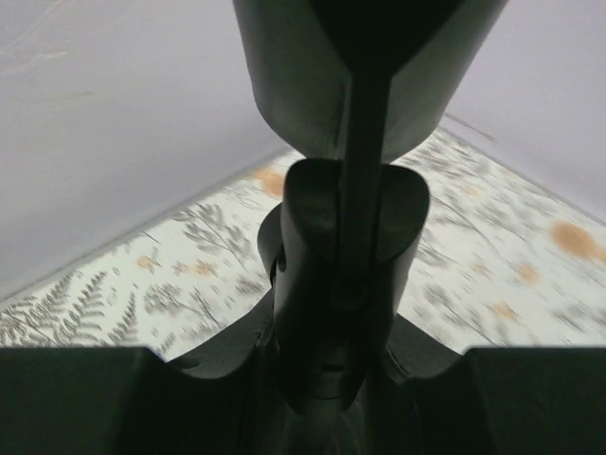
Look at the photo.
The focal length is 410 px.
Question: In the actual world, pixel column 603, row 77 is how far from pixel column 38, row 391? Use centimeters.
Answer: 40.3

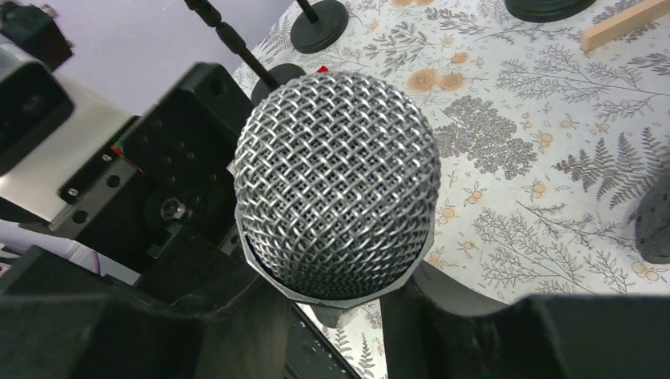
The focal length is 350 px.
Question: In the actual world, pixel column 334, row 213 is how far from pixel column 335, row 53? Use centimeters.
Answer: 55.8

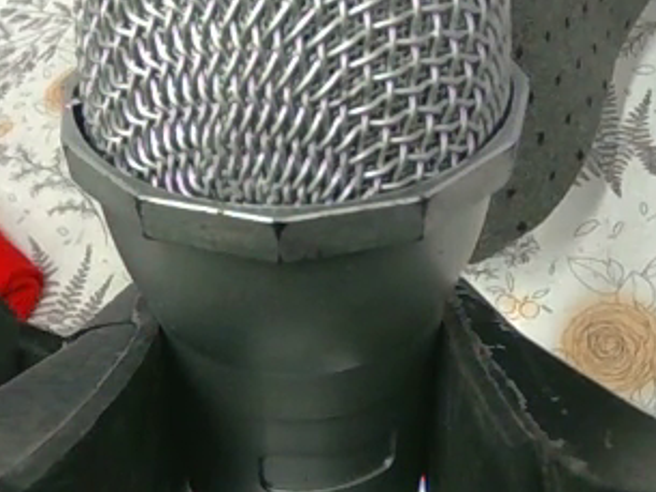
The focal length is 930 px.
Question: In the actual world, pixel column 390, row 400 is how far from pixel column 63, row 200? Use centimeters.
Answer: 45.1

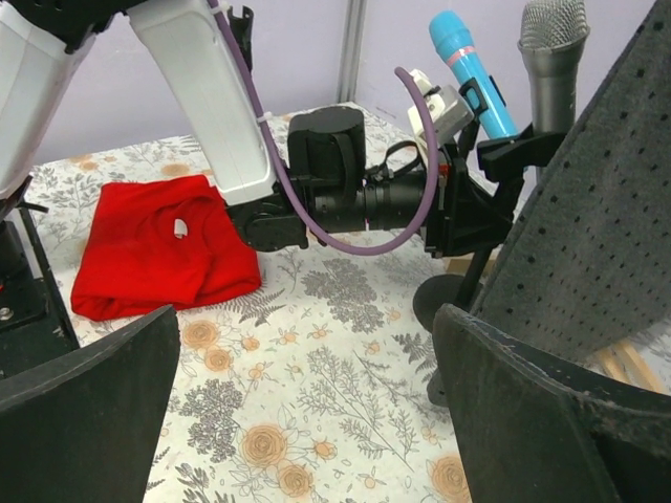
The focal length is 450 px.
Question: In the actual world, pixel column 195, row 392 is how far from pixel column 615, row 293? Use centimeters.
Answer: 38.6

